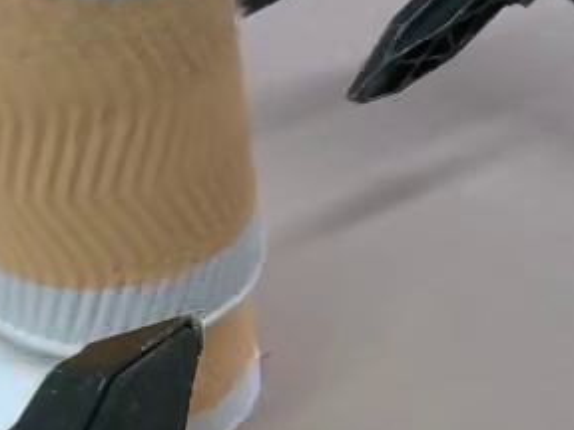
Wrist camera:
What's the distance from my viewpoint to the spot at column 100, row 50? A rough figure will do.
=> Around 152 millimetres.
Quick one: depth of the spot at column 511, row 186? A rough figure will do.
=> Around 370 millimetres.
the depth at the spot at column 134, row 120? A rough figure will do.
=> Around 161 millimetres.
